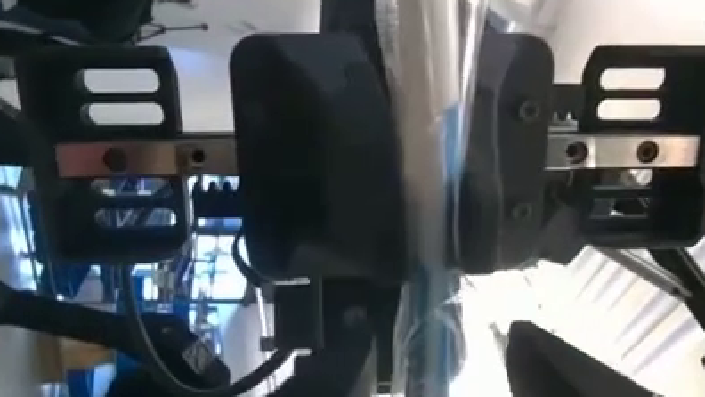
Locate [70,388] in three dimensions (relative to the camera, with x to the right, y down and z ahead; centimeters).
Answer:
(-268.3, 182.3, 555.8)

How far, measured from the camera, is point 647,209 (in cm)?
17.0

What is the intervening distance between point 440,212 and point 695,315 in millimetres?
778

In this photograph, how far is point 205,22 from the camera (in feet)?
14.844

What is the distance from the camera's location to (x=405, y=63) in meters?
0.089

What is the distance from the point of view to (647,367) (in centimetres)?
181.4

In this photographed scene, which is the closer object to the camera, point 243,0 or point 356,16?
point 356,16

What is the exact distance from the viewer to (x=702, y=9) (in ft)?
7.280

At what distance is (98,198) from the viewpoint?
16.5cm

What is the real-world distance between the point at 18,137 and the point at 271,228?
23.13 inches

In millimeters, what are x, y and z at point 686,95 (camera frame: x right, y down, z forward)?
(93, -29, 155)

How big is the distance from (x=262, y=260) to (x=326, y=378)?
73 millimetres

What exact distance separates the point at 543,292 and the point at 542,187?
234.1cm

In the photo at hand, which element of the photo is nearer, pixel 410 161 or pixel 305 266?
pixel 410 161

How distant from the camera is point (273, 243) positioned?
0.477 ft

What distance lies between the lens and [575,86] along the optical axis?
0.163m

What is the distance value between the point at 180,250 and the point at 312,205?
4.8 centimetres

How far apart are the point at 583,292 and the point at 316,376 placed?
88.61 inches

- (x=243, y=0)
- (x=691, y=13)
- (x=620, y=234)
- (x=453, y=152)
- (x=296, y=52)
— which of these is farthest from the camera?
(x=243, y=0)

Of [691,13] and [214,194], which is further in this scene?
[691,13]

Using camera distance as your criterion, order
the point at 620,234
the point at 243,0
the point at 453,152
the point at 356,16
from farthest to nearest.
1. the point at 243,0
2. the point at 356,16
3. the point at 620,234
4. the point at 453,152

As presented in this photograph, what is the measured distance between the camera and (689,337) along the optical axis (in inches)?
66.56

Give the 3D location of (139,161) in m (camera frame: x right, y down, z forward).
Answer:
(-0.056, -0.009, 0.157)
